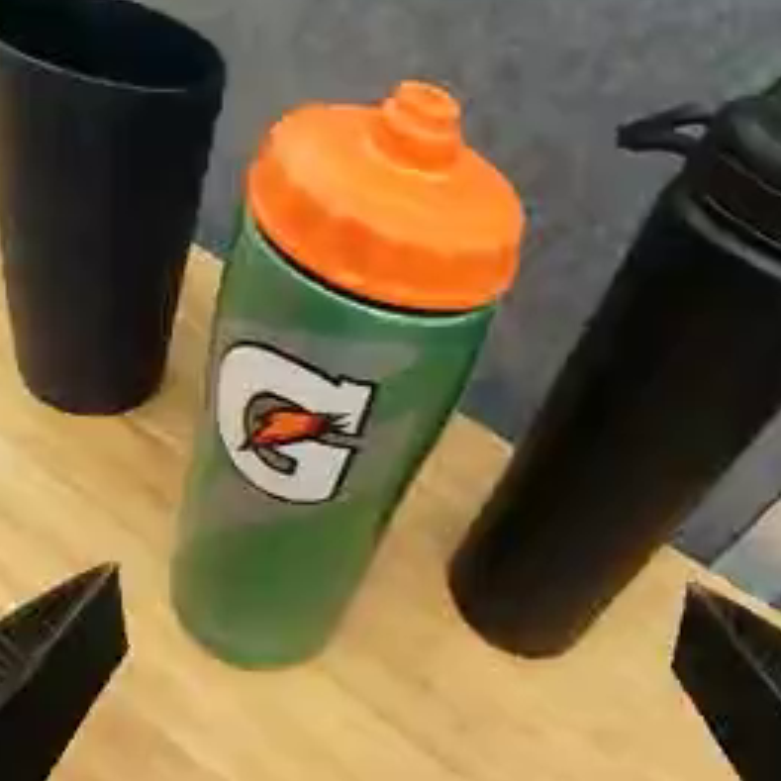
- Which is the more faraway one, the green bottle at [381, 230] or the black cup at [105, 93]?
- the black cup
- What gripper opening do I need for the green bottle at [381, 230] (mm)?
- The green bottle at [381, 230]: about 68 mm.
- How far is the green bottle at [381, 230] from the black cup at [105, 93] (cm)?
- Roughly 14.4 cm in a straight line.
